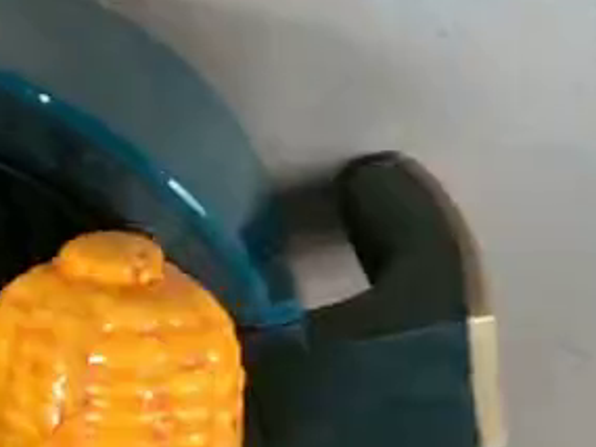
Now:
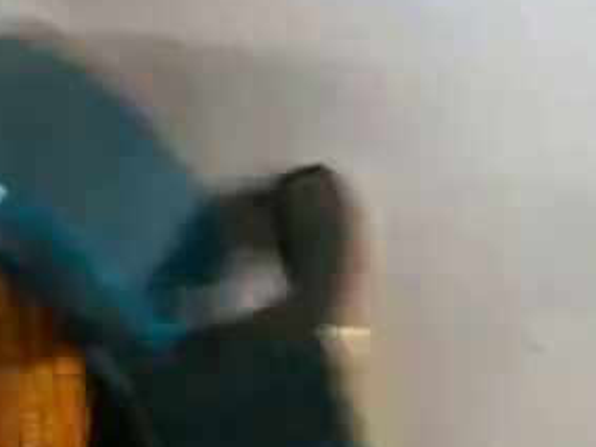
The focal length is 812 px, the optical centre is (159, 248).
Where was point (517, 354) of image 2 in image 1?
[558, 358]
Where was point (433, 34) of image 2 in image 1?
[513, 26]
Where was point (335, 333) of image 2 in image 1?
[461, 320]
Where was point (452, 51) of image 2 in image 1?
[530, 45]
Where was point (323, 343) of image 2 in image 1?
[449, 331]
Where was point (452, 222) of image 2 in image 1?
[509, 221]
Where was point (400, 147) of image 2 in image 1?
[465, 140]
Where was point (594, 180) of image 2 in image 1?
out of view
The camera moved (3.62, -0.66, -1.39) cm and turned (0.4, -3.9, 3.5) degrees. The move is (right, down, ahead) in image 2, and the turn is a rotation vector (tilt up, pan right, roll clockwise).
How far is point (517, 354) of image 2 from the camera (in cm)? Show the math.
Same point in image 1: (558, 358)
Lens distortion: small
With the camera's turn undone = (558, 358) rotated by (-0.4, 3.9, -3.5) degrees = (636, 341)
Disparity in x = 636 - 517 = 119 px
Pixels from centre = 636 - 159 = 477 px
Depth = (focal length * move right - pixels from centre * move ahead) / disparity = (812 * 3.62 - 477 * (-1.39)) / 119 = (2939.44 - (-663.03)) / 119 = 3602.47 / 119 = 30.3 cm
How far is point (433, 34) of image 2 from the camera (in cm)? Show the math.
Same point in image 1: (513, 26)
Lens distortion: small
With the camera's turn undone = (513, 26) rotated by (-0.4, 3.9, -3.5) degrees = (565, 1)
Disparity in x = 565 - 433 = 132 px
Pixels from centre = 565 - 159 = 406 px
Depth = (focal length * move right - pixels from centre * move ahead) / disparity = (812 * 3.62 - 406 * (-1.39)) / 132 = (2939.44 - (-564.34)) / 132 = 3503.78 / 132 = 26.5 cm
